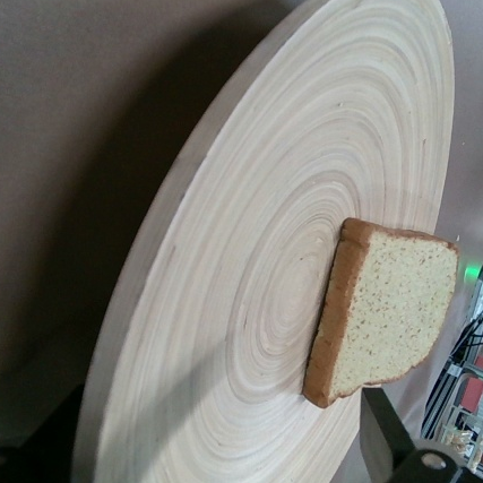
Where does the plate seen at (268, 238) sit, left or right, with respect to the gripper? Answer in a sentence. Aligning the TCP with the plate seen at (268, 238) requires a shift to the right.
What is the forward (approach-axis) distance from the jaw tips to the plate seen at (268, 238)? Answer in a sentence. The approach depth from the fingertips to the plate seen at (268, 238) is about 1.2 in.
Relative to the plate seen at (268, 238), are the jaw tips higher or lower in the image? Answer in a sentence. The jaw tips are lower in the image.
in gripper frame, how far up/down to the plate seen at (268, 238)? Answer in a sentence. The up/down offset of the plate seen at (268, 238) from the tool axis, in the end effector's frame, is 2.2 in up.
